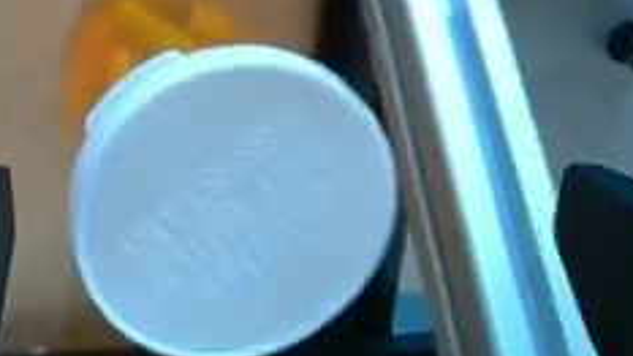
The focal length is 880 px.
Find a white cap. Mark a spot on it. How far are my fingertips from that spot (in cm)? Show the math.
Where the fingertips would meet: pixel (280, 210), depth ≈ 11.0 cm
White cap: pixel (234, 161), depth ≈ 11.5 cm
Ahead = object depth - fingertip depth = 11.5 - 11.0 = 0.5 cm
Right of the fingertips ≈ -0.5 cm
Down from the fingertips ≈ -0.5 cm
Total distance = √(ahead² + right² + down²) = √(0.5² + (-0.5)² + (-0.5)²) = 0.9 cm
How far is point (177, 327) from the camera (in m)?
0.120
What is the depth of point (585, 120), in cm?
122.4
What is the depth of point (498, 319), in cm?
13.8
